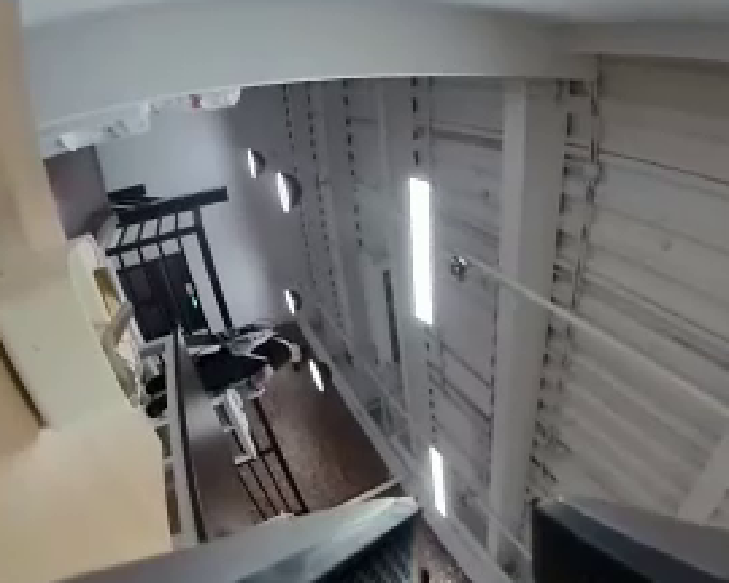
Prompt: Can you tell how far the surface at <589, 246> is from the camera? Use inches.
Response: 72.4 inches

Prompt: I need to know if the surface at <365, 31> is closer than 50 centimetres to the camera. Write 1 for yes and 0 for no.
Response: 0

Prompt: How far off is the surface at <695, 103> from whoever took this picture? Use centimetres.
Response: 113.8 centimetres

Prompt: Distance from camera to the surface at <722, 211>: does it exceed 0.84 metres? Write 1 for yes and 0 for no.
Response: 1

